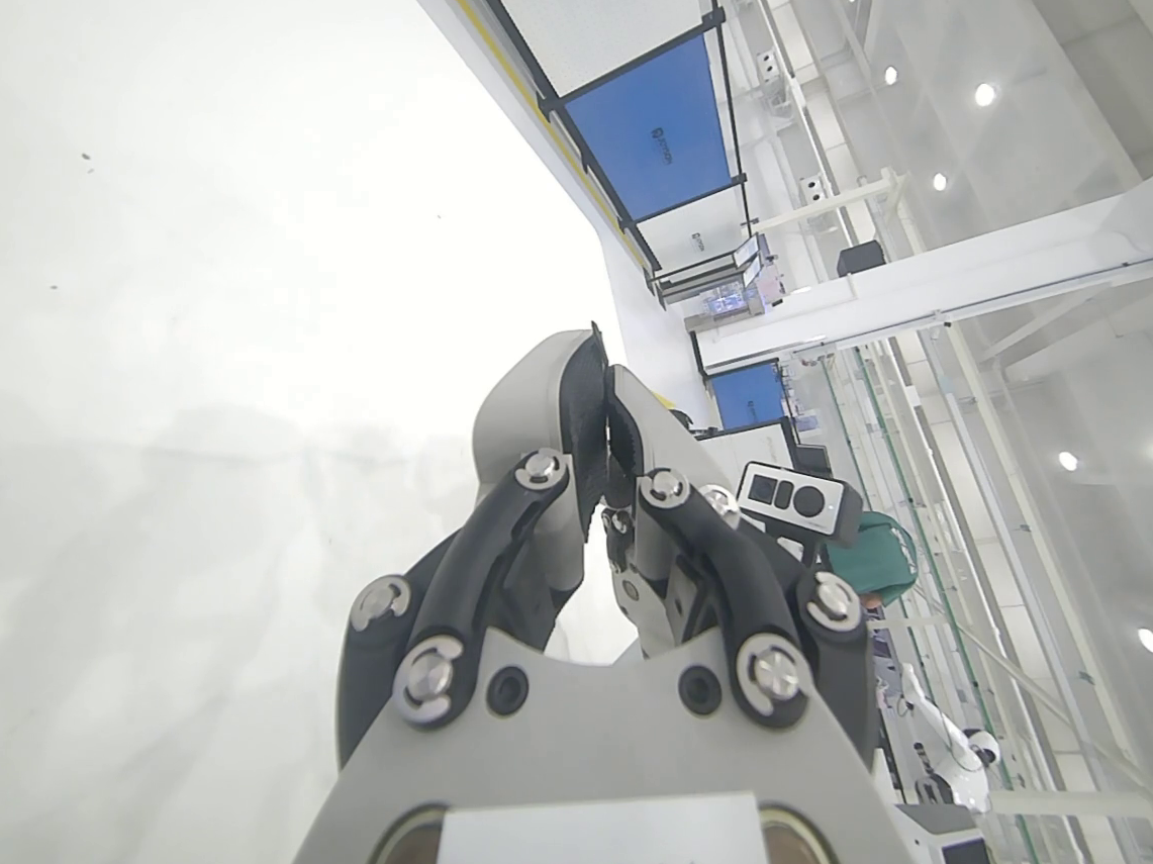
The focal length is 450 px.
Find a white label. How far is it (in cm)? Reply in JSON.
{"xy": [689, 831], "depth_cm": 4.8}
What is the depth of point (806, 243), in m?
4.330
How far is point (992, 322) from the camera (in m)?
3.727
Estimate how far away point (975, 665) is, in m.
4.134
